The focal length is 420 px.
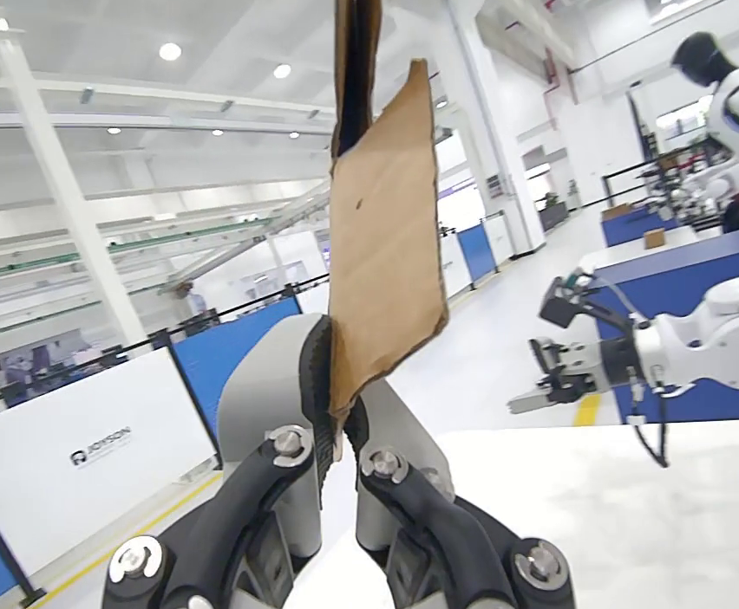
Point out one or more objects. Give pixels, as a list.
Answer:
- flattened carton [383, 260]

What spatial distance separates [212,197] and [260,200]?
750mm

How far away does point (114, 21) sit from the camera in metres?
3.557

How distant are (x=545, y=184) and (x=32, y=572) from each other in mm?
7934

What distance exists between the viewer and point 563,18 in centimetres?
703.4

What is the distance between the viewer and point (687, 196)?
2029 millimetres

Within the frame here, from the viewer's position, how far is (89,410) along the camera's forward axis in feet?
7.446

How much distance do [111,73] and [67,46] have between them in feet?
1.714

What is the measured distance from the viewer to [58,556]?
1856 mm

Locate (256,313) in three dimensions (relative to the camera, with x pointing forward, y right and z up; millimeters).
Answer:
(3648, -1003, -75)

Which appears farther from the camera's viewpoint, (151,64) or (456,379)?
(151,64)

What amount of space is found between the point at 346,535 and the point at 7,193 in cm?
523.1

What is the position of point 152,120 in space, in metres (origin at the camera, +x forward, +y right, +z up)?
(3.972, -2.072, 1.763)

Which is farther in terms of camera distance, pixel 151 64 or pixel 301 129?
pixel 301 129

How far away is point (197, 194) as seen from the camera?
5678 mm

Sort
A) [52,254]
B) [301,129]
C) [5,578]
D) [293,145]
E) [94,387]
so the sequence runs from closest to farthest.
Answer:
[5,578]
[94,387]
[52,254]
[301,129]
[293,145]

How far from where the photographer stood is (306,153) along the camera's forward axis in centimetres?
669.2

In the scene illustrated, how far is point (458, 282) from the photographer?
6.174 m
